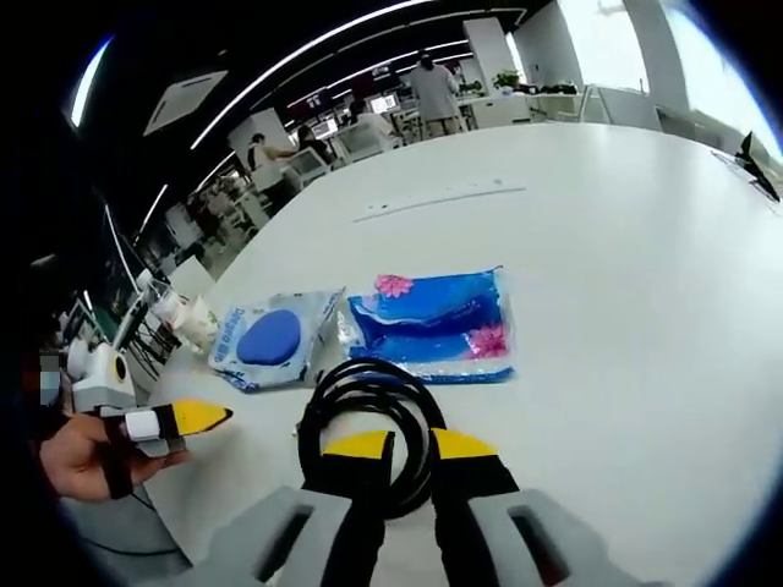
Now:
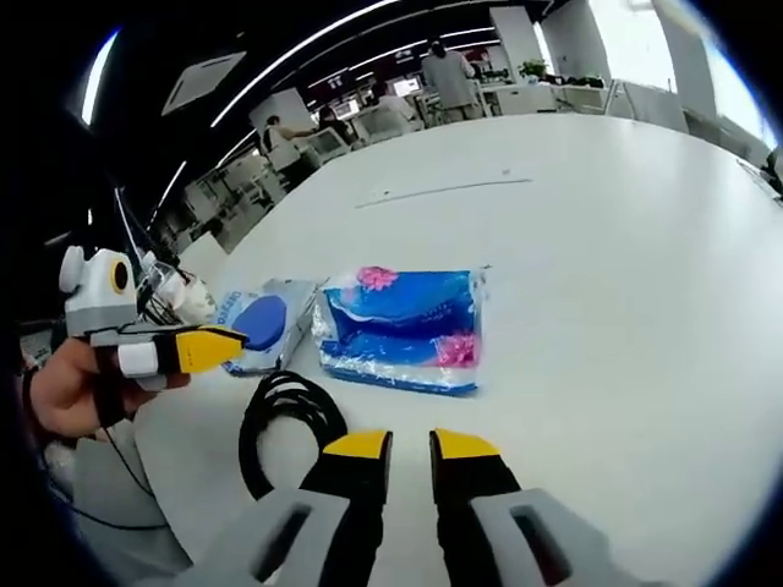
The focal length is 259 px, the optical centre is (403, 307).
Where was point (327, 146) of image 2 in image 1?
[307, 166]
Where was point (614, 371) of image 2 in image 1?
[625, 344]
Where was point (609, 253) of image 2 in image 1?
[604, 247]
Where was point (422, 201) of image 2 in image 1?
[422, 212]
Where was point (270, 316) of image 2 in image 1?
[283, 330]
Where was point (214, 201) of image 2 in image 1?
[194, 226]
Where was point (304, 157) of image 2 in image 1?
[285, 177]
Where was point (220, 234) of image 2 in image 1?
[203, 259]
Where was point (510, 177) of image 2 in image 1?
[504, 187]
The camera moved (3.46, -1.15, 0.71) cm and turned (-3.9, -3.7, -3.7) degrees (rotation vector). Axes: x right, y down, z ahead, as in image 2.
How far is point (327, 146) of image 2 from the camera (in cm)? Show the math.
Match in image 1: (307, 166)
Lens distortion: too large to triangulate
Depth ≈ 235.3 cm
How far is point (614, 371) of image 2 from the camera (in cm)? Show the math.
Match in image 1: (625, 344)
Lens distortion: too large to triangulate
Depth ≈ 12.0 cm
